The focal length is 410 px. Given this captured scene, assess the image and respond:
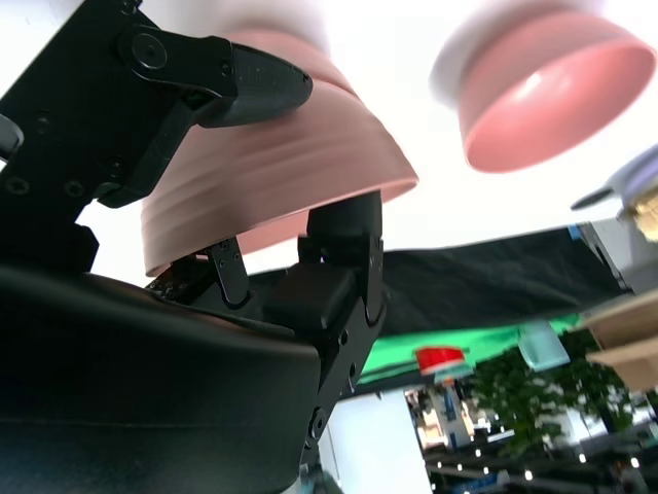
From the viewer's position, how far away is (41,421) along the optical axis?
0.163 feet

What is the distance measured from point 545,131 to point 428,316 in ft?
1.645

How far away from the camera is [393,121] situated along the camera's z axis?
0.314 m

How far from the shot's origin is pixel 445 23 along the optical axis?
0.791ft

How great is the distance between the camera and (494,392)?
3506mm

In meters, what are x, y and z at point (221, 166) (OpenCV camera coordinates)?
(-0.031, -0.023, 0.114)

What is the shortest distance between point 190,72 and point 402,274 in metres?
0.724

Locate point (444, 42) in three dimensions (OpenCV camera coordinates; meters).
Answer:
(0.071, -0.131, 0.254)

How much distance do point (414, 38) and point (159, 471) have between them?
0.257 m

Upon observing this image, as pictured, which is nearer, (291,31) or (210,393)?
(210,393)

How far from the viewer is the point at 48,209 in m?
0.063

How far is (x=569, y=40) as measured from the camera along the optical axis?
8.54 inches

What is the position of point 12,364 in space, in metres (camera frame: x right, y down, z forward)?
(-0.039, 0.014, 0.049)

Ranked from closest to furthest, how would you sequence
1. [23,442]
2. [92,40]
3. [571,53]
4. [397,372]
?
[23,442] → [92,40] → [571,53] → [397,372]

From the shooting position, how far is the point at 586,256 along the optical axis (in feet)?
2.805

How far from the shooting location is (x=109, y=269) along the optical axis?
1.345 ft

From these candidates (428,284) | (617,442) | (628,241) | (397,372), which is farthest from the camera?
(617,442)

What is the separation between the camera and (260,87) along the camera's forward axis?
99mm

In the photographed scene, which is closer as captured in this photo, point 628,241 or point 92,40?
point 92,40

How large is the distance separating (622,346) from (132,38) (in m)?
2.058

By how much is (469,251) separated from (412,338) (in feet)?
0.682

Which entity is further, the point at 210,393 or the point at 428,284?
the point at 428,284

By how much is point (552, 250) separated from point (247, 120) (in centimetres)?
88.2
